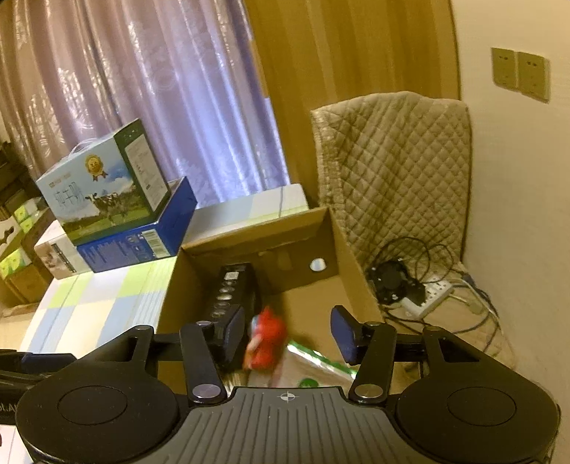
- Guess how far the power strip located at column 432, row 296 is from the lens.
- roughly 0.674 m
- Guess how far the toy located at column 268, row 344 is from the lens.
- roughly 0.288 m
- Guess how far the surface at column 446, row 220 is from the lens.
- roughly 0.692 m
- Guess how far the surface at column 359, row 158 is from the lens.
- roughly 0.615 m
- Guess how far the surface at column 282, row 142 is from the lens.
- roughly 0.648 m
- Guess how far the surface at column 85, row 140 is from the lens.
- roughly 1.320 m
